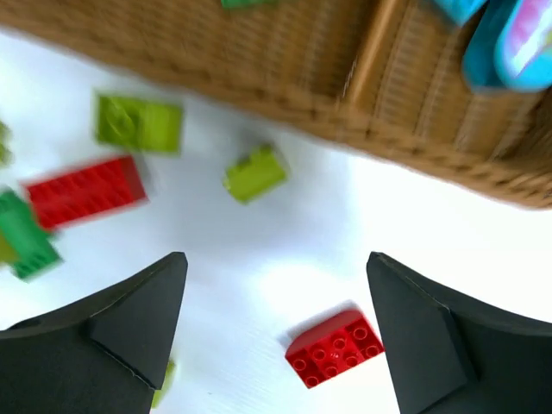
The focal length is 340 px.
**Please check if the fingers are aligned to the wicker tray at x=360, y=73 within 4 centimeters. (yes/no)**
No.

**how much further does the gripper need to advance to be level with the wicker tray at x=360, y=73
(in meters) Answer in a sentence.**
The approach-axis offset between the TCP and the wicker tray at x=360, y=73 is 0.063 meters.

